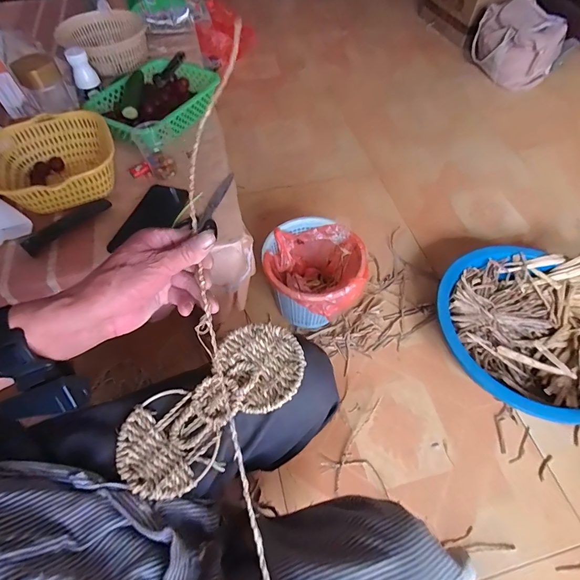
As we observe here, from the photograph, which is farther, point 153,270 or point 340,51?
point 340,51

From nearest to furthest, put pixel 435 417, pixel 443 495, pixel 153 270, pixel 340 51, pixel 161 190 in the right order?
pixel 153 270 < pixel 161 190 < pixel 443 495 < pixel 435 417 < pixel 340 51

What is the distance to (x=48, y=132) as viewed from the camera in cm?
64.2

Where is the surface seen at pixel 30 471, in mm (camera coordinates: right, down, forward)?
(-244, 171, 329)

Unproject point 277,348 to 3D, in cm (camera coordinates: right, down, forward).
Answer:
(-1.5, 7.0, 41.6)

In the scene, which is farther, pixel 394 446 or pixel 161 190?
pixel 394 446

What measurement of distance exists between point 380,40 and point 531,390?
179.7 centimetres

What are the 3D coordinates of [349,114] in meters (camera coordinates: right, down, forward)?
(0.253, -0.753, 1.496)

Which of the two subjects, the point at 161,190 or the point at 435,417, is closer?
the point at 161,190

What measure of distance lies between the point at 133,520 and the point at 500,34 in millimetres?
2142

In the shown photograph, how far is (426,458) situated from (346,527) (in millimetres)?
517

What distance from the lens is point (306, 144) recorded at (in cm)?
142.9

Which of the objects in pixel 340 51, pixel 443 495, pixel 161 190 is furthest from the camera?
pixel 340 51

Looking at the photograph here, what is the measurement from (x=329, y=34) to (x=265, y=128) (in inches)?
28.70

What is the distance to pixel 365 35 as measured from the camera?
70.54 inches

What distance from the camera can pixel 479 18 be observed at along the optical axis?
1.668 m

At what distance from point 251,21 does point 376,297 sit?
1.582 metres

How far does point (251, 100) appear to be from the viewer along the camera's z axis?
5.104 feet

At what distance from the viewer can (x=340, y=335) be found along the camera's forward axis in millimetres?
949

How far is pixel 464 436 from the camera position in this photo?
2.700ft

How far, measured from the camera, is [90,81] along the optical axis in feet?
2.451

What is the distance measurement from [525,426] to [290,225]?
74.6cm

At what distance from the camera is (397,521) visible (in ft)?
1.166
